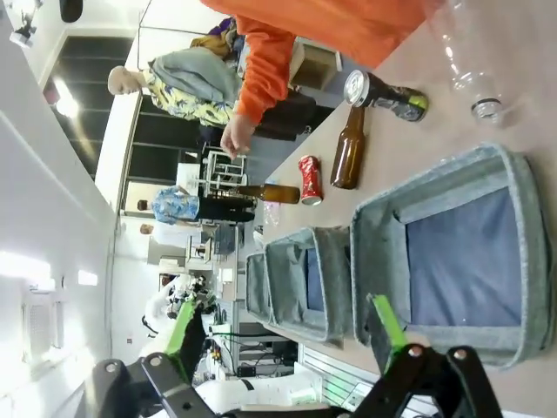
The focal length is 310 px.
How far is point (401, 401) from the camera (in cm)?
7.3
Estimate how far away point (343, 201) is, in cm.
68.6
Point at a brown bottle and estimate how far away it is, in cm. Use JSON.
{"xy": [345, 174], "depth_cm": 61.1}
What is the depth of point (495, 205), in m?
0.312
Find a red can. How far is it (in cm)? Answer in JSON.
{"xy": [308, 165], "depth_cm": 79.7}
